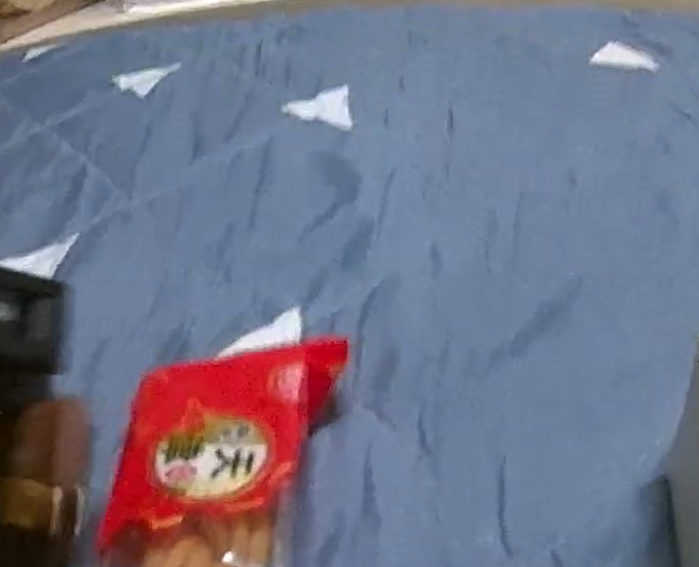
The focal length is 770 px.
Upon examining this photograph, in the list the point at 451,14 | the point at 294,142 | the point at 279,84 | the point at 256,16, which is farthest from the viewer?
the point at 256,16

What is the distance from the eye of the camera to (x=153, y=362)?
0.783 ft

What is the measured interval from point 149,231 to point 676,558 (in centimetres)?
21.9

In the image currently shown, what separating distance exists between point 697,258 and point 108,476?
0.715 feet

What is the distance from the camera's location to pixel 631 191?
294 mm

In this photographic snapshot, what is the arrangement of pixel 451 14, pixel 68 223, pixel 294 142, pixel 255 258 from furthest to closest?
pixel 451 14
pixel 294 142
pixel 68 223
pixel 255 258

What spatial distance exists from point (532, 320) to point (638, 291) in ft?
0.142

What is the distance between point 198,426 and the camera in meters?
0.187

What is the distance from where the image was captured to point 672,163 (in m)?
0.309

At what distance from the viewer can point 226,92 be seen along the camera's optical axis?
380 mm

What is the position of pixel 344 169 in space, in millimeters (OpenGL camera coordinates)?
(-1, 47, -315)

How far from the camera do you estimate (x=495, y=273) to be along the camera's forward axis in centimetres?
26.2

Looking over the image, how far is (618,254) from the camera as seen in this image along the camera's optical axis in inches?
10.50

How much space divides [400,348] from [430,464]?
4.4cm

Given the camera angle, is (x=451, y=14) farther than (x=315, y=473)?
Yes

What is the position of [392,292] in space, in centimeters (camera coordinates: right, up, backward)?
(1.4, -0.3, -25.7)

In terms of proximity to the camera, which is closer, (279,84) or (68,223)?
(68,223)

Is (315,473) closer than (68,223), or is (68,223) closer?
(315,473)

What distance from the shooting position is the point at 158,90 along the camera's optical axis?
390 millimetres

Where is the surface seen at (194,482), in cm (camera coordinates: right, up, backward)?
(-3.7, -4.7, -17.5)

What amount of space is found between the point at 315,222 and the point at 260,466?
13.1 centimetres

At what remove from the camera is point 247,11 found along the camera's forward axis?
19.39 inches

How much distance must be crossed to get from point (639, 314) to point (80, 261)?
20.4 centimetres
